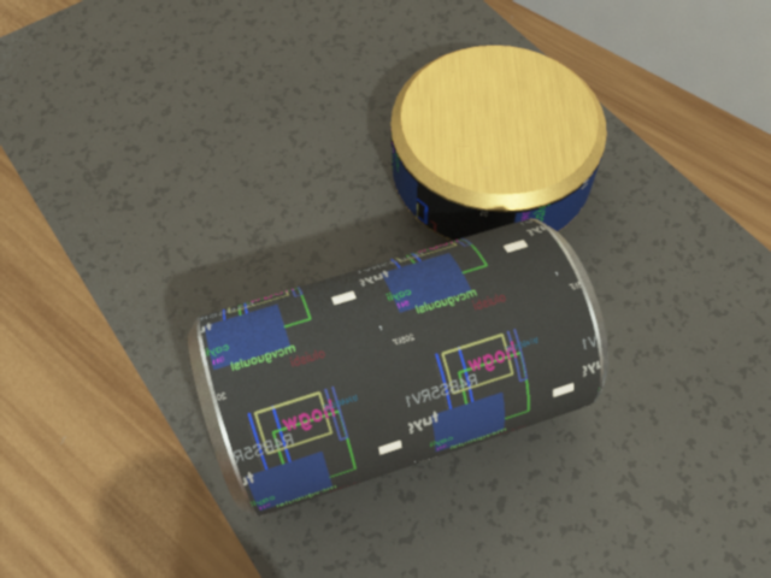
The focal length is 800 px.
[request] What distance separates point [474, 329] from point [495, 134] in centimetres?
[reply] 10.5
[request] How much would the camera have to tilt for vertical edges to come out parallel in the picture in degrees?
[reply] 60
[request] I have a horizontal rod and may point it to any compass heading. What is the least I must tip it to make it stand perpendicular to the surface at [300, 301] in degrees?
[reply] 60
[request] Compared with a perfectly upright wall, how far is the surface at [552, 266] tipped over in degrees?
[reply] 90
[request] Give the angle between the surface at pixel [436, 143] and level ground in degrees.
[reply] 0
